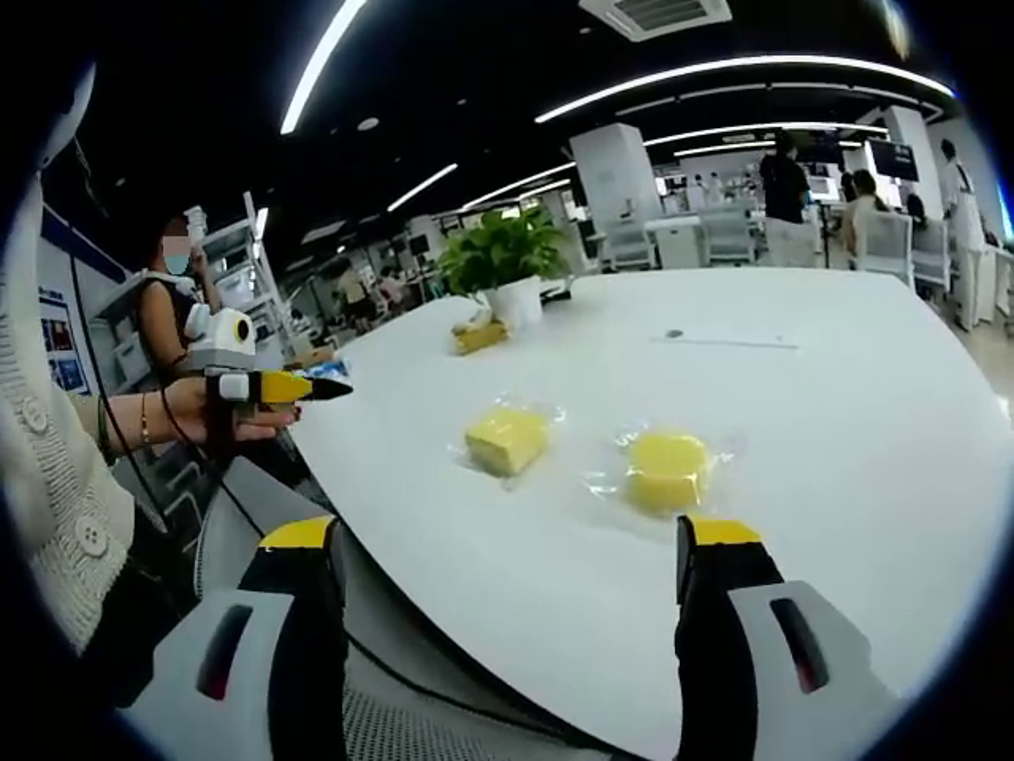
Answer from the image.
Determine the vector, in cm, from the camera's origin to the plant, with components along x right, y down, z forward. Answer: [0.2, -31.8, 80.5]
